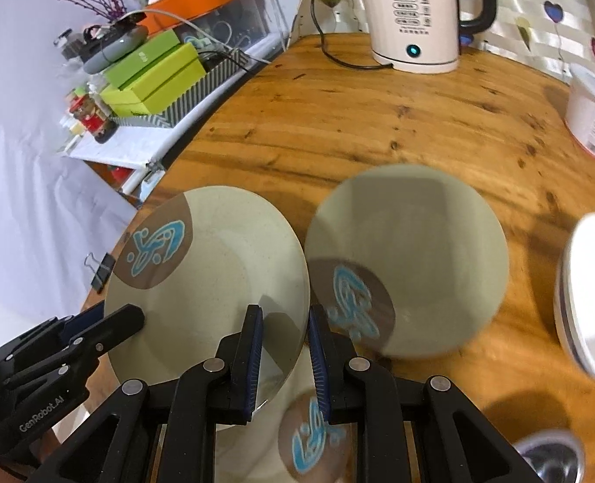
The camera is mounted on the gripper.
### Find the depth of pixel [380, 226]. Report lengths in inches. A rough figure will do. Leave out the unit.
8

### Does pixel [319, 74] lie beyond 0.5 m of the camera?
nope

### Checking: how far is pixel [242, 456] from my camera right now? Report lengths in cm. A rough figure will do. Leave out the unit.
14

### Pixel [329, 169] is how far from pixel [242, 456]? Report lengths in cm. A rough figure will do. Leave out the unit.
25

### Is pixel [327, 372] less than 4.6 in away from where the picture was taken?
yep

